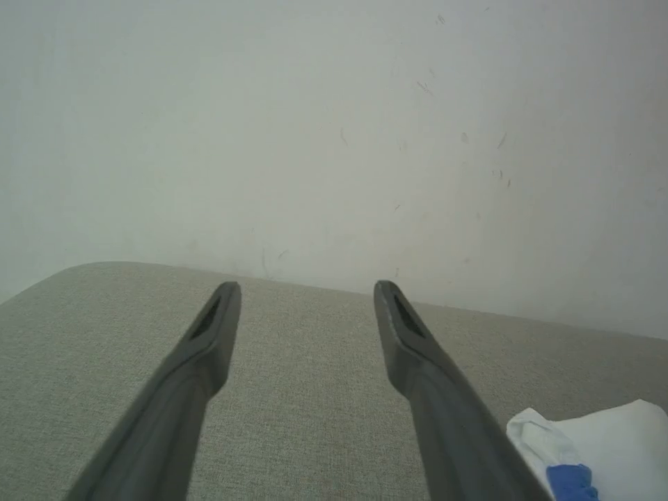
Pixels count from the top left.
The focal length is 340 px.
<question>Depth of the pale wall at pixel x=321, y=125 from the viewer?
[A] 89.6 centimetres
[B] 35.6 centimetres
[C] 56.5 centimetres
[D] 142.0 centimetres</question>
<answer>C</answer>
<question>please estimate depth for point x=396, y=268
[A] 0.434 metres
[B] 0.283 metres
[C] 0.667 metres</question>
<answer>C</answer>
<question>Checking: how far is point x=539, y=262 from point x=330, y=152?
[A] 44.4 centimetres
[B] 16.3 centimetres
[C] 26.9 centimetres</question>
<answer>A</answer>
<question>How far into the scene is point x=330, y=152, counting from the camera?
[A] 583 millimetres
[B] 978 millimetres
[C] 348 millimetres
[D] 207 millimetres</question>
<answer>A</answer>
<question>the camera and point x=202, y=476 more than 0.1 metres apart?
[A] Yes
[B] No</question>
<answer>A</answer>
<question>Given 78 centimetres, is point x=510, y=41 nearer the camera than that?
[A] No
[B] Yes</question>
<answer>B</answer>
